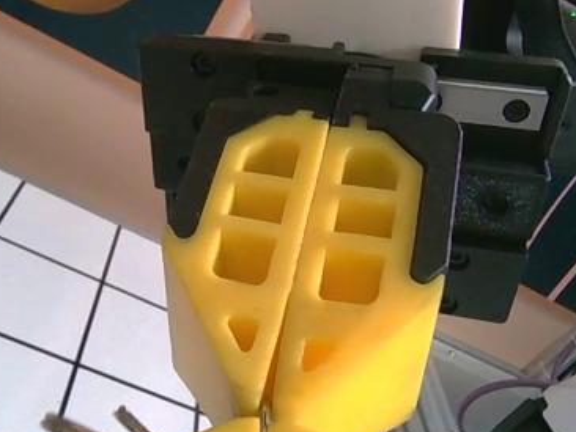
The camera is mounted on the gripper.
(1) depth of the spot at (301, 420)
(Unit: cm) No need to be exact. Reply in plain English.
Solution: Its depth is about 9 cm.
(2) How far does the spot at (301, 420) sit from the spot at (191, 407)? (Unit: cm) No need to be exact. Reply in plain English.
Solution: Around 41 cm.
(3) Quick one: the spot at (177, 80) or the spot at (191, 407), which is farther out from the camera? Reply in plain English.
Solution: Probably the spot at (191, 407).
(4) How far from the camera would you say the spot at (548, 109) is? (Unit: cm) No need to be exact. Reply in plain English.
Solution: Roughly 15 cm.
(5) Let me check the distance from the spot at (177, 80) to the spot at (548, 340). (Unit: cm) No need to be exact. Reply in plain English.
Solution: Estimated: 80 cm.
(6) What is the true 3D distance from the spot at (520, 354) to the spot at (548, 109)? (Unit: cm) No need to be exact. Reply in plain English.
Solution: Just about 77 cm.
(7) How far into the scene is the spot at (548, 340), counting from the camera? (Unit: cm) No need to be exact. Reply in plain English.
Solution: Approximately 84 cm.
